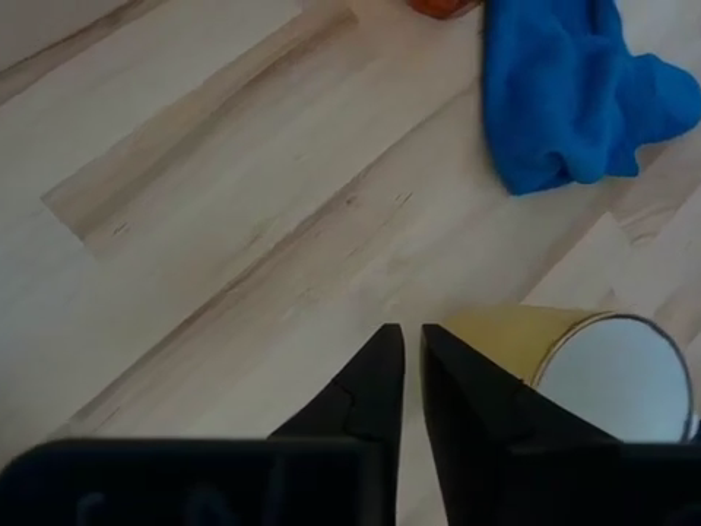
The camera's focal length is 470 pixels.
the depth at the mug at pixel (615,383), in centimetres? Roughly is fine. Depth: 20 centimetres.
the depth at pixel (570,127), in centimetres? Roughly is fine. Depth: 28 centimetres.
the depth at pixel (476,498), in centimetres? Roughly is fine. Depth: 7 centimetres.
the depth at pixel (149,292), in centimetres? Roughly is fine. Depth: 25 centimetres.
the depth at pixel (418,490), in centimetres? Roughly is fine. Depth: 30 centimetres.
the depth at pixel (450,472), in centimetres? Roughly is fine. Depth: 8 centimetres.
